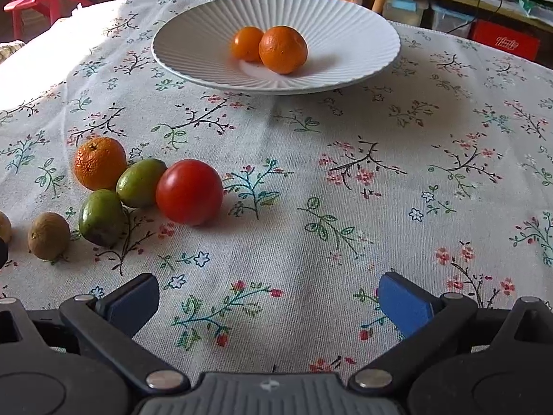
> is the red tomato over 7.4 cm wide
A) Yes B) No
B) No
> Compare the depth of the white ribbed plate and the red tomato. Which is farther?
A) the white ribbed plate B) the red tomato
A) the white ribbed plate
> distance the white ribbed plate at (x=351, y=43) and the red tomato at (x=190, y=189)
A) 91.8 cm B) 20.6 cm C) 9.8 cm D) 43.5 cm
B) 20.6 cm
